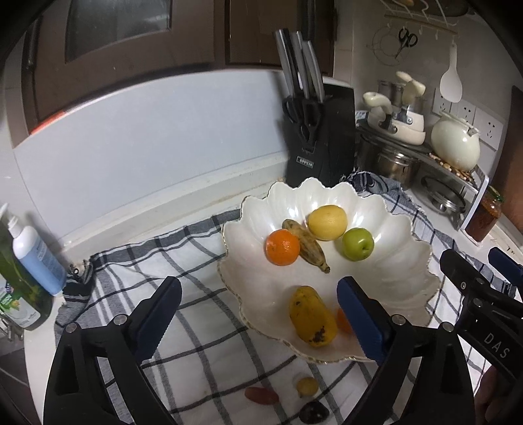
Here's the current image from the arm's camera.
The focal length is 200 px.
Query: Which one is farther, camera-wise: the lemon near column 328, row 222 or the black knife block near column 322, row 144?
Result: black knife block
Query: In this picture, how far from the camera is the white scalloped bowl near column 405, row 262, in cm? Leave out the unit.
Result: 23.6
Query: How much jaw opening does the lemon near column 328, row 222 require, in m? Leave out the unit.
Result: 0.061
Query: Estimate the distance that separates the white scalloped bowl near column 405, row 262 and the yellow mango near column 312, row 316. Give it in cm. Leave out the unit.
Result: 18.1
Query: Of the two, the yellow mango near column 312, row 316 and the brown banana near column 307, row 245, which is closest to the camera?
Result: yellow mango
